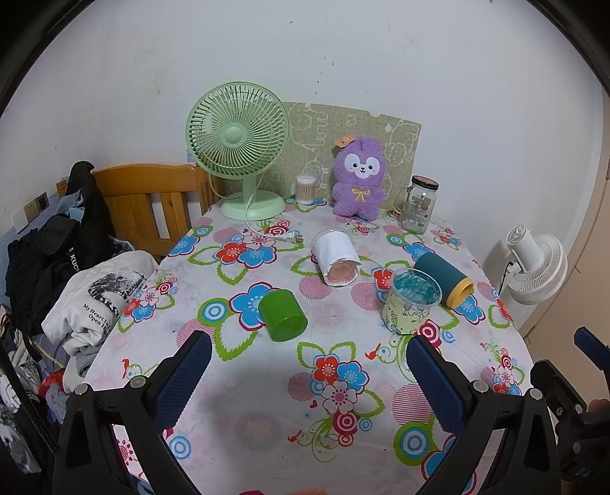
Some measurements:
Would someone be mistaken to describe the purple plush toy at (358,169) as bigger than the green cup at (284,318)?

no

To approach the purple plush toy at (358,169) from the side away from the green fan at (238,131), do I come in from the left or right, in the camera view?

right

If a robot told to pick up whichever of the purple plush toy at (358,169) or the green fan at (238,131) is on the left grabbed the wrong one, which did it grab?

the purple plush toy

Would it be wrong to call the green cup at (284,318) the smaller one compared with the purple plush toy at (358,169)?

no

